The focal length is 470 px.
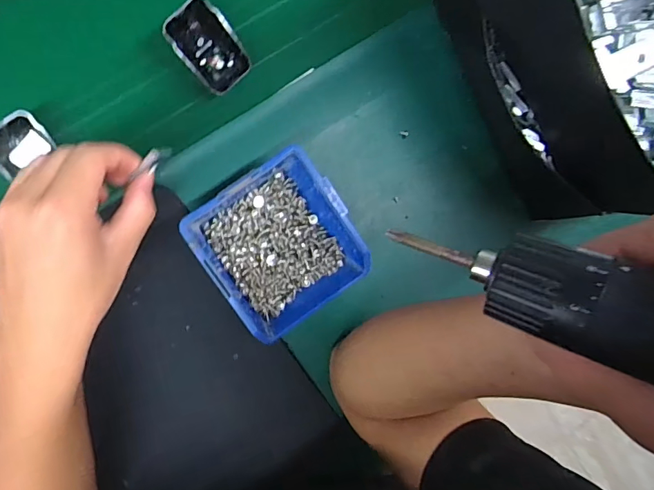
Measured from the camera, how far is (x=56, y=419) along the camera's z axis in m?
0.257

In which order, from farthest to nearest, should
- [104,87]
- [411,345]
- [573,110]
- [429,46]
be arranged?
[429,46], [104,87], [573,110], [411,345]

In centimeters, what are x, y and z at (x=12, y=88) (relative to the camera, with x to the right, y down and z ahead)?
(-26.1, -13.0, 36.3)

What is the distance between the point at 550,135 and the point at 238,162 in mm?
252

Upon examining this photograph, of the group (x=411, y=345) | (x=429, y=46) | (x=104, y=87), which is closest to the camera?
(x=411, y=345)

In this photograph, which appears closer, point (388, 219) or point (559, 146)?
point (559, 146)

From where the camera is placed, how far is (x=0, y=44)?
1.184ft

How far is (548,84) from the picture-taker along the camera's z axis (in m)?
0.352

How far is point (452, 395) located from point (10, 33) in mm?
429

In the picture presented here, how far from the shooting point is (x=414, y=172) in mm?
446

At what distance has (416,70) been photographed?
0.437 metres

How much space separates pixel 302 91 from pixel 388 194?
0.122 m

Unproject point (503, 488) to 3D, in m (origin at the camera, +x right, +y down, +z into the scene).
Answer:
(0.105, 0.147, 0.292)

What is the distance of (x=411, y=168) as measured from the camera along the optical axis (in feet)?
1.459

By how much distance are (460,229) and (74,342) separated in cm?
34.0

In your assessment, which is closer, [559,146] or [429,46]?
[559,146]

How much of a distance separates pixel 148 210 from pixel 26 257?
0.077 metres

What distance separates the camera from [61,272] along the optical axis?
0.779 feet

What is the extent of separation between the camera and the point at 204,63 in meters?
0.390

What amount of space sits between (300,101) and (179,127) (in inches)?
4.26

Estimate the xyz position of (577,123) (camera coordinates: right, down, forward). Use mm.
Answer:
(175, -86, 349)

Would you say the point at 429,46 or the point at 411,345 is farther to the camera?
the point at 429,46

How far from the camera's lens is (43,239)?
231 mm
